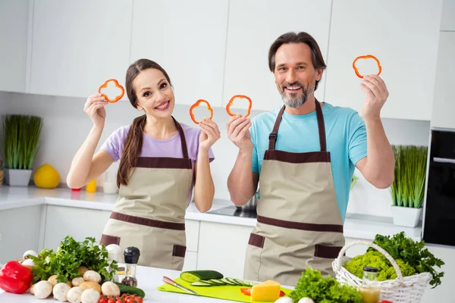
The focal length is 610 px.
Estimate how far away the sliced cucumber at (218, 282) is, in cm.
195.1
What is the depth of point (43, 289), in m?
1.703
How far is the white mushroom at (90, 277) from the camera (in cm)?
172.0
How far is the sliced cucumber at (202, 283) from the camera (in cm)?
193.4
